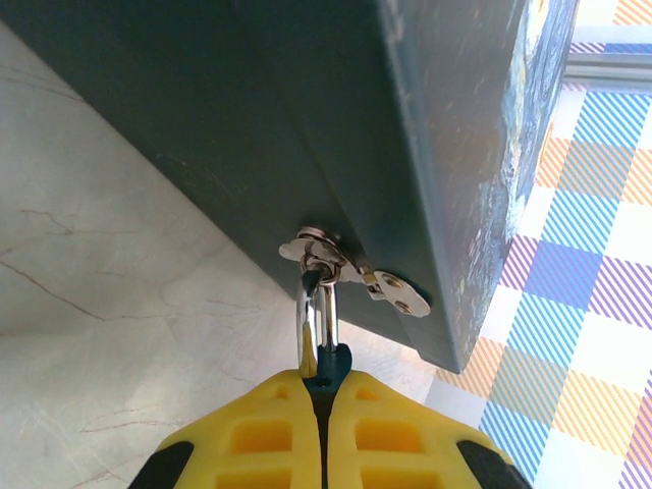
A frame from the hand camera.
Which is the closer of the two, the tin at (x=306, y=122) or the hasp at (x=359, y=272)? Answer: the tin
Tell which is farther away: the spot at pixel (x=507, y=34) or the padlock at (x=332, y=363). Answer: the padlock at (x=332, y=363)
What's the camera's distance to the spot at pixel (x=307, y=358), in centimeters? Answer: about 8.6 cm
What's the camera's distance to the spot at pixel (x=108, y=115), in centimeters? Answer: about 8.4 cm
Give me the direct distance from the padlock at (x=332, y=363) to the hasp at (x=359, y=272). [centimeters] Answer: about 2.1 cm
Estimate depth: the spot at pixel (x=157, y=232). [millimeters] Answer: about 108 mm
